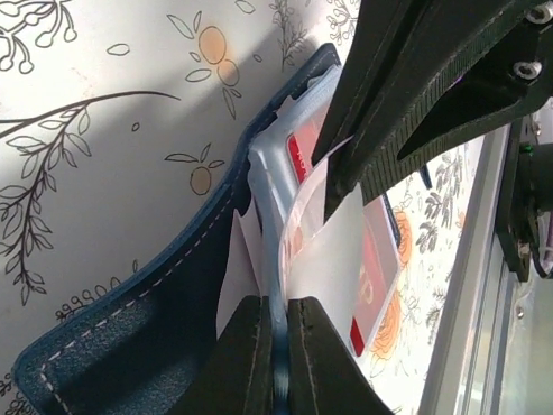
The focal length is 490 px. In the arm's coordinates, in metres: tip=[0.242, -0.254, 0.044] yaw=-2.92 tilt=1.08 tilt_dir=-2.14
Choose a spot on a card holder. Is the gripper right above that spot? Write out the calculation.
Card holder: at (132, 353)
Spot straight below the gripper: (185, 316)
Error right in the picture ≈ -0.014 m
Error up in the picture ≈ -0.006 m
Picture right, in the arm's axes = (cos(yaw), sin(yaw)) = (cos(-2.92), sin(-2.92)) = (-0.976, -0.220)
Picture up, in the arm's axes = (-sin(yaw), cos(yaw)) = (0.220, -0.976)
Move = error right * picture right + error up * picture up = -0.014 * (-0.976, -0.220) + (-0.006) * (0.220, -0.976) = (0.012, 0.009) m
New position = tip + move = (0.242, -0.254) + (0.012, 0.009) = (0.254, -0.245) m
Distance to move = sqrt(0.012^2 + 0.009^2) = 0.015 m
Lined up (within 0.02 m)? 0.015 < 0.02, so yes
